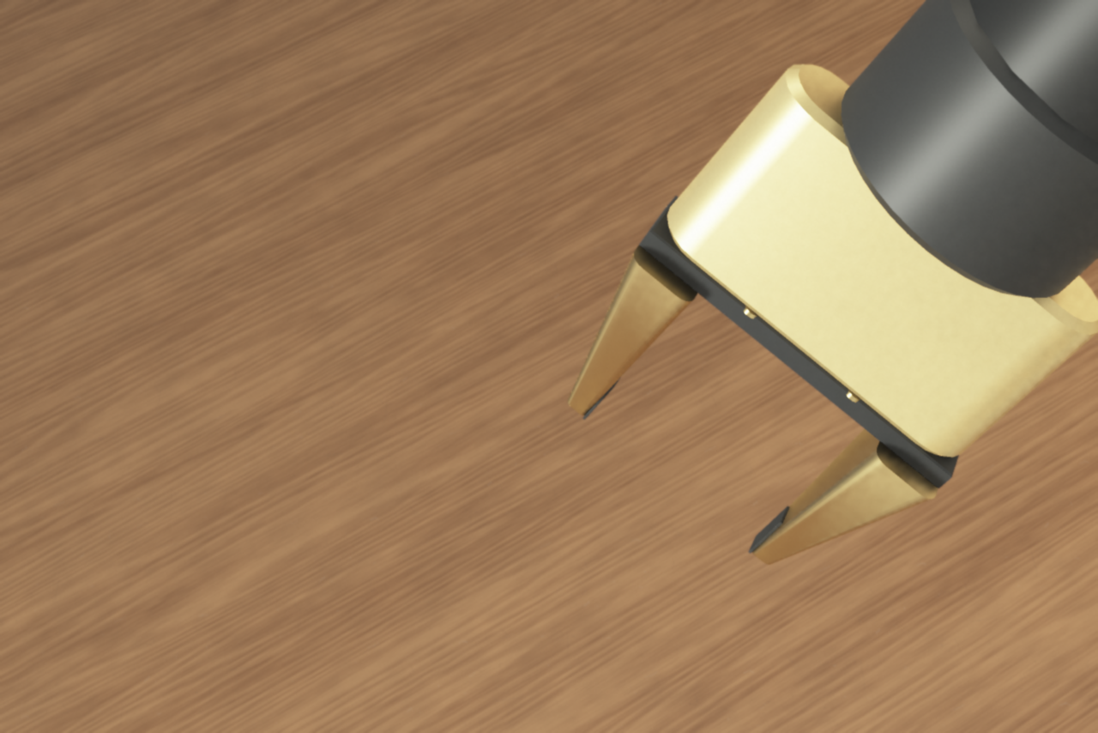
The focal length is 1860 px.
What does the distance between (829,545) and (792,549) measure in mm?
1137

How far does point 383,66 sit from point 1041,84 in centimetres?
192.6

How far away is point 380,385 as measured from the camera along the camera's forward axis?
6.159 feet

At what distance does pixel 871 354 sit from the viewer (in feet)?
1.524

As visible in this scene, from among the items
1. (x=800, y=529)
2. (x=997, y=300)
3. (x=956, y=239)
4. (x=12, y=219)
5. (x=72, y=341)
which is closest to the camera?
(x=956, y=239)

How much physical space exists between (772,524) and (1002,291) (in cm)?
11.7

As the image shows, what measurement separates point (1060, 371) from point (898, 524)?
23.1cm

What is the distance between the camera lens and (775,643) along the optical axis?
1.566 metres

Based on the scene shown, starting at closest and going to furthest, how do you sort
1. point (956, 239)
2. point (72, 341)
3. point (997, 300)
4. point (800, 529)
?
point (956, 239), point (997, 300), point (800, 529), point (72, 341)

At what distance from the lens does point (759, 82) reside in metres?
2.107

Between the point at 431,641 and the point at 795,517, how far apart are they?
45.85 inches

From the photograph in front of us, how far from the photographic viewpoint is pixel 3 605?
1765 millimetres

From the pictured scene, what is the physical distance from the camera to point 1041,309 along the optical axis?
0.442m

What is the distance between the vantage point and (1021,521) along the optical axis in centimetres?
160.6

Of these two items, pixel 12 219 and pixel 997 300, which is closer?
pixel 997 300

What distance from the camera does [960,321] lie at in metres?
0.451

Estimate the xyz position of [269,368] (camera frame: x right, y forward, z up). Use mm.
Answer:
(-290, 1927, -2)

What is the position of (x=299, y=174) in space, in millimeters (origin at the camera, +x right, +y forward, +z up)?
(-289, 2151, 222)

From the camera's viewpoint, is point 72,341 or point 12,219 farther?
point 12,219

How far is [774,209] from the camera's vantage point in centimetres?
45.4

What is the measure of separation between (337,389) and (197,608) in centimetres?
28.5

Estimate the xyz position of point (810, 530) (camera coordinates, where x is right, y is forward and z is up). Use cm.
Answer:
(7.1, 50.1, -4.4)

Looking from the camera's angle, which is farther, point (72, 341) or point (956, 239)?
point (72, 341)
